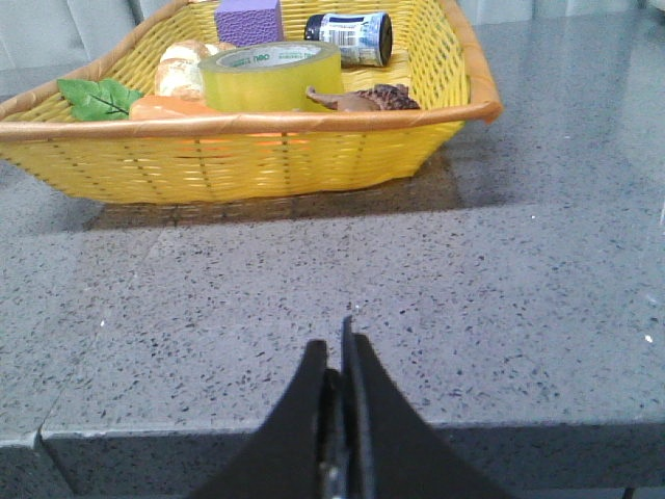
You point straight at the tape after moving 4.5 cm to the left and 5.2 cm up.
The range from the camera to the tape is 36.0 cm.
